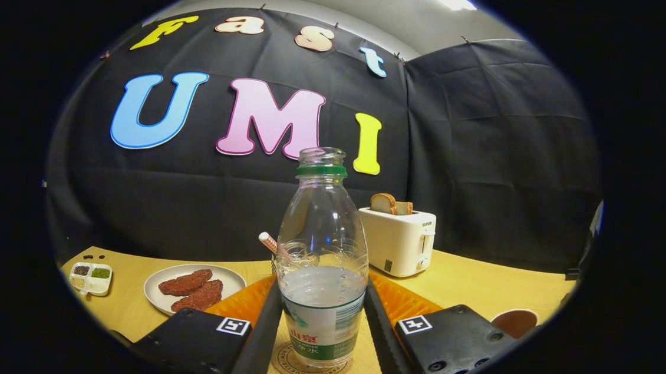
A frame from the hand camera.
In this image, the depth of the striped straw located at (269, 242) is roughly 0.234 m.
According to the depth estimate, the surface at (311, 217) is 0.103 m from the camera.
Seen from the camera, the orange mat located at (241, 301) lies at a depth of 0.087 m.
